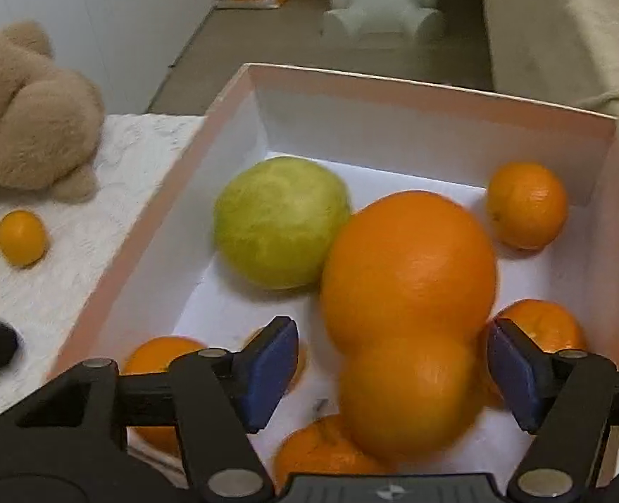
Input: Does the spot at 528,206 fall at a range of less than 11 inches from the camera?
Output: yep
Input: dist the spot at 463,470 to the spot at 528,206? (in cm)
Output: 12 centimetres
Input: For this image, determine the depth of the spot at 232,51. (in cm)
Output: 134 centimetres
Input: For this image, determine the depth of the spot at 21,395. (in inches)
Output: 10 inches
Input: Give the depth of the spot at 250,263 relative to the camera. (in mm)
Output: 228 millimetres
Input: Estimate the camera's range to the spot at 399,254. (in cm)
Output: 19 centimetres
